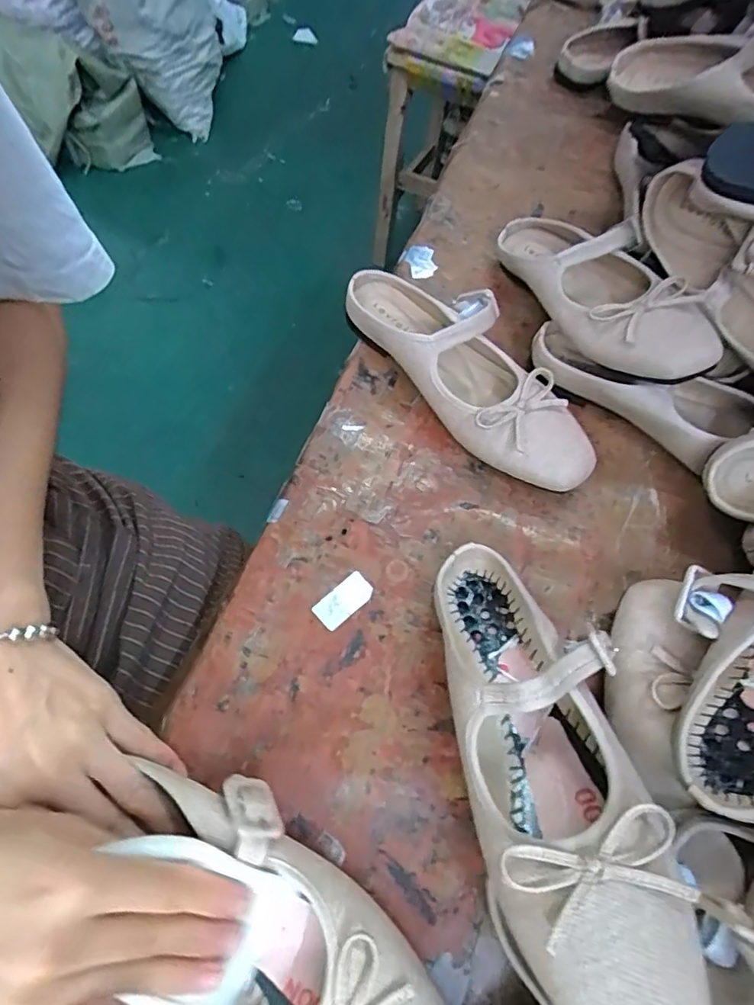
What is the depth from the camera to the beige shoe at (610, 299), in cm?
43.5
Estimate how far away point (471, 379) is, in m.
0.396
